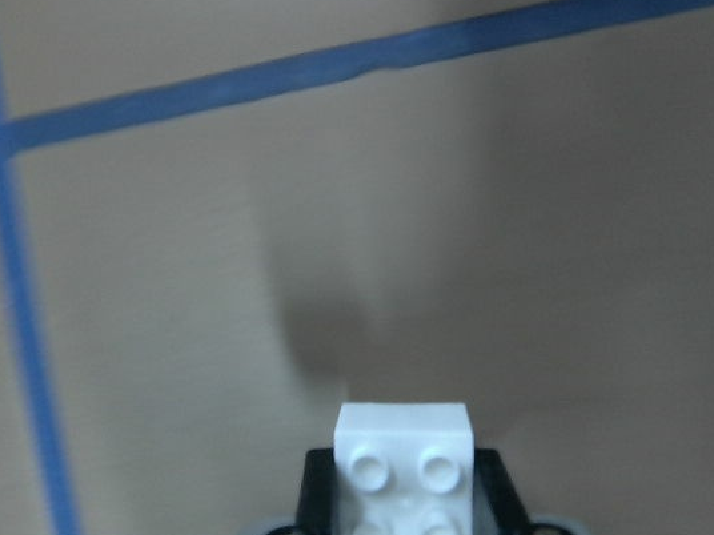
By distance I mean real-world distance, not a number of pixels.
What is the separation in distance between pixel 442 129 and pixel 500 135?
0.018 m

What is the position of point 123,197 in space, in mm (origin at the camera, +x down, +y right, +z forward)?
(-23, -76, 201)

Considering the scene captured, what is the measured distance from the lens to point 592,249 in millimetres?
189

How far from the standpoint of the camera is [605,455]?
0.196m

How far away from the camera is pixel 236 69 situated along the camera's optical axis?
7.66 inches

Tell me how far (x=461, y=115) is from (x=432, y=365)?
0.259 feet

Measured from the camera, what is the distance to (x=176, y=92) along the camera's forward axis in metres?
0.197

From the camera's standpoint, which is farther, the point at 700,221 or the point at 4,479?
the point at 4,479

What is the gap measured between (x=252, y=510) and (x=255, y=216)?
9.9cm

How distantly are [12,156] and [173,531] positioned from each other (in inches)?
5.39

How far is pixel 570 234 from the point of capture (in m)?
0.189

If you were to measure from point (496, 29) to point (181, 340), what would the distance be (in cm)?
13.9

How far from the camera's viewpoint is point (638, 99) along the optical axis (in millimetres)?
184

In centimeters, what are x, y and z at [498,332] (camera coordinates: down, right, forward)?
(2.0, 4.5, 19.4)

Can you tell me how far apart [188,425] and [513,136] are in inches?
5.52

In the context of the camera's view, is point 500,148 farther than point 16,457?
No

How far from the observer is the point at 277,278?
7.81 inches

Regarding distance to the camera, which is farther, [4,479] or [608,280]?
[4,479]

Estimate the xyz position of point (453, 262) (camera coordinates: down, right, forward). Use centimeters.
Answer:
(-0.1, 3.0, 19.3)

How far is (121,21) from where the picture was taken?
7.76 inches

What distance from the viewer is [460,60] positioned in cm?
18.8
